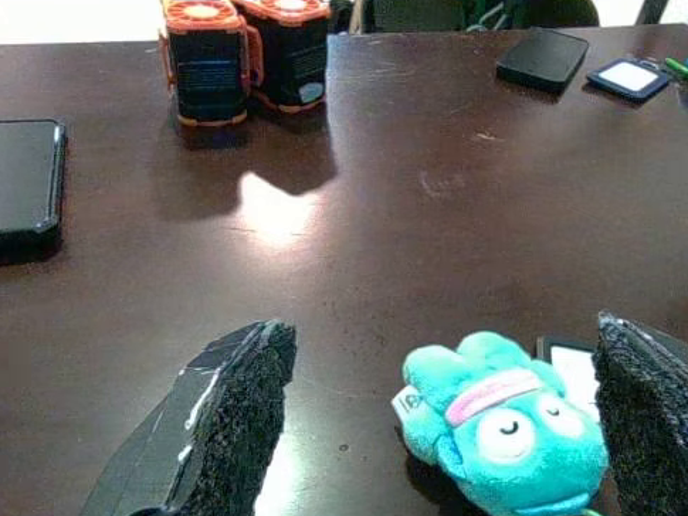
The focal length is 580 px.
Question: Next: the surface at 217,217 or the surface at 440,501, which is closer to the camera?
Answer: surface at 440,501

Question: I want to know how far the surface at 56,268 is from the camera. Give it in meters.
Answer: 0.350

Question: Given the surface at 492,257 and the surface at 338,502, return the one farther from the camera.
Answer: surface at 492,257

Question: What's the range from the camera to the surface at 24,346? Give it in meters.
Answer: 0.302

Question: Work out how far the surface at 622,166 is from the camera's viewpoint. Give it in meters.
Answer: 0.491

